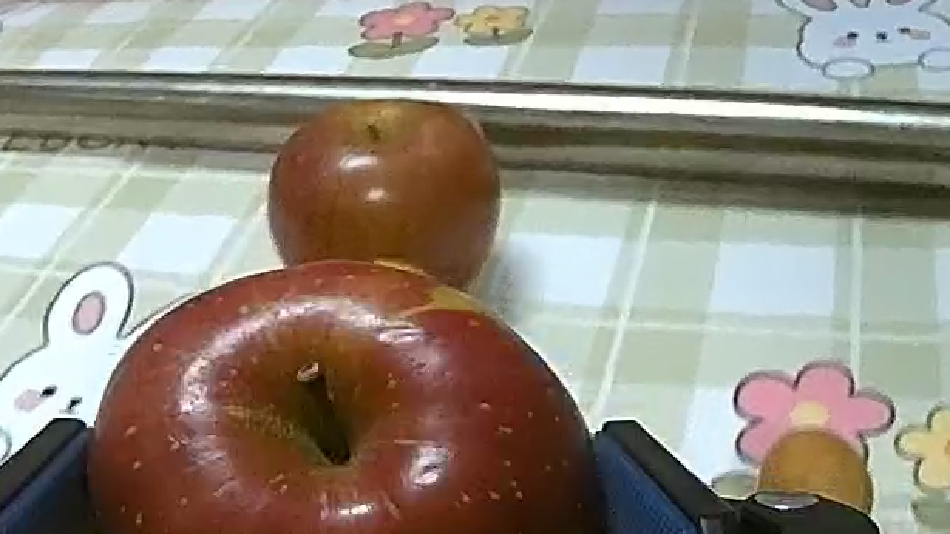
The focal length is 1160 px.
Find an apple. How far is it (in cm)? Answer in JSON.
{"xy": [342, 483], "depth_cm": 12.4}
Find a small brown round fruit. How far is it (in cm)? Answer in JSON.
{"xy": [805, 462], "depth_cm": 23.5}
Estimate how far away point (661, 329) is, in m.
0.32
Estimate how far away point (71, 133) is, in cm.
46.7
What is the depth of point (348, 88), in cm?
40.6
